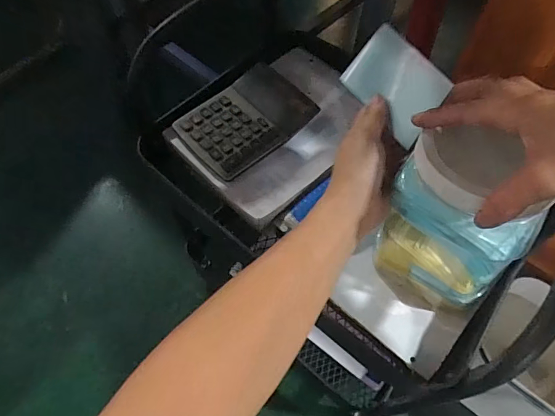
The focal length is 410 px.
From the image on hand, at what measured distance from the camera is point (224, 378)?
0.753ft

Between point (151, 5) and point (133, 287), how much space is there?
2.201ft

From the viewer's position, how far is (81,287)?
795 millimetres

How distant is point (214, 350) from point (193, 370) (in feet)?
0.053

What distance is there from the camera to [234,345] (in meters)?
0.237

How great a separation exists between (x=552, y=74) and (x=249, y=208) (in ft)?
1.089

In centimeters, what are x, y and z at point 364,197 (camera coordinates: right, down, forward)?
(6.8, -0.8, 31.5)

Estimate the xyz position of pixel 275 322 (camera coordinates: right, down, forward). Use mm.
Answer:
(-1, 72, 255)

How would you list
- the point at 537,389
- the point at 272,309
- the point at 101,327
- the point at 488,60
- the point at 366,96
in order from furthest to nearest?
the point at 101,327 → the point at 537,389 → the point at 488,60 → the point at 366,96 → the point at 272,309

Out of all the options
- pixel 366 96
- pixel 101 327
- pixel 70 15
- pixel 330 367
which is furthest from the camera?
pixel 70 15

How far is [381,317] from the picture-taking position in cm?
39.2

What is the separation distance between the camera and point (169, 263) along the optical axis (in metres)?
0.908

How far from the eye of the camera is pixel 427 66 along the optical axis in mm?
321

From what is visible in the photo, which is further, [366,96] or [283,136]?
[283,136]

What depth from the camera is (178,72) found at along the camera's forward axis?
94.7 centimetres

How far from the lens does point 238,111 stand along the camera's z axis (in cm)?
47.3

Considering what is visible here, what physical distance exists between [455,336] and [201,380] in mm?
267

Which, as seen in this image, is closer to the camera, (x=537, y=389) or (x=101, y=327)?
(x=537, y=389)

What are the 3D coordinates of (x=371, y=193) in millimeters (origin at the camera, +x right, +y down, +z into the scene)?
(74, -11, 319)

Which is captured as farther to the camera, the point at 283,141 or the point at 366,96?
the point at 283,141

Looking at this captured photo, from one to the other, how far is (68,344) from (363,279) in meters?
0.606

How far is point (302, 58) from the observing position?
1.746ft
